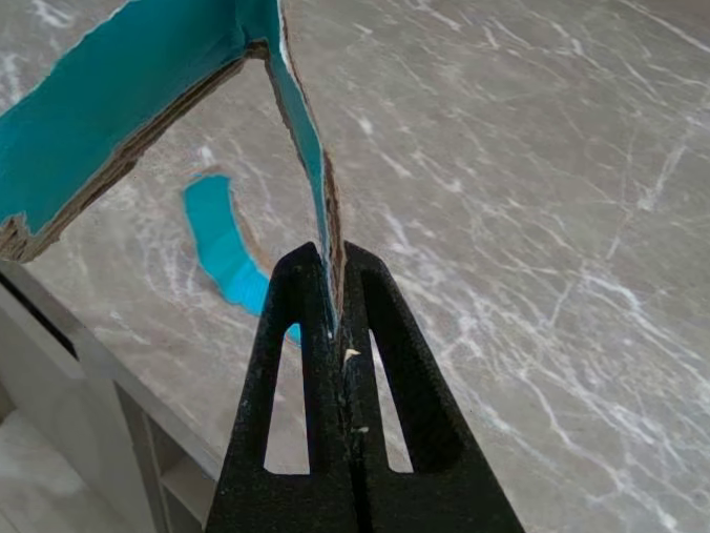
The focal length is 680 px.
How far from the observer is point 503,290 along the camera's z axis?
1.240 feet

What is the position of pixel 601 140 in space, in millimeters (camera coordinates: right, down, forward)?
(158, -82, 467)

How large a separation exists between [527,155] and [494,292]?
116mm

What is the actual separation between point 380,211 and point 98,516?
90.9 cm

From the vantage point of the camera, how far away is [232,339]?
0.33m

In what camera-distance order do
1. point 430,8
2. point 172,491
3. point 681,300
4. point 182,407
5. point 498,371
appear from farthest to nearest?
point 172,491
point 430,8
point 681,300
point 498,371
point 182,407

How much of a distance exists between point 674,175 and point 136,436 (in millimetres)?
478

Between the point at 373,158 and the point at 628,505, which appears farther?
the point at 373,158

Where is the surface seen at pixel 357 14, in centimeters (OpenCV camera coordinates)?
(0.0, -18.8, 51.6)

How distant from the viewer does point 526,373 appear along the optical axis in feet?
1.14

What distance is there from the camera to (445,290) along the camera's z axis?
1.219 ft

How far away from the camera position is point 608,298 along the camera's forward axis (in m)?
0.39

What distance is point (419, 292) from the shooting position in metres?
0.37

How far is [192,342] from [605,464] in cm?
20.1

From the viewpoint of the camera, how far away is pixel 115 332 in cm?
32.2

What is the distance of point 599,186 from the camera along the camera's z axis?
440 mm

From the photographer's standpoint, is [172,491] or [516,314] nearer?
[516,314]

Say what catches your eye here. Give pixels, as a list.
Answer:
- folded cardboard scrap (123,108)
